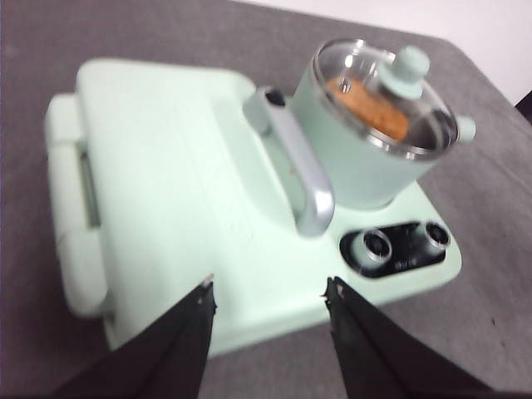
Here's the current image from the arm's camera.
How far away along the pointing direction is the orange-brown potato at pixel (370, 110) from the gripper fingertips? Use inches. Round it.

About 10 in.

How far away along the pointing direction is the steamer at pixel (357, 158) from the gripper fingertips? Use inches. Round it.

About 8 in.

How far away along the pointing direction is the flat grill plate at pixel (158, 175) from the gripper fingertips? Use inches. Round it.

About 6 in.

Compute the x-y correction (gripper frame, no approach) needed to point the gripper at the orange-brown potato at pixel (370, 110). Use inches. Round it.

Right 4 in / up 1 in.

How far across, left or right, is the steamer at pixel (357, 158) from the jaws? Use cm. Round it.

Right 7 cm.

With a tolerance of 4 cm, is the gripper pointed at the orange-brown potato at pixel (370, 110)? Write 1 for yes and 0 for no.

0

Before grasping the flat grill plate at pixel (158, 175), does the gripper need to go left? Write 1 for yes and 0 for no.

1

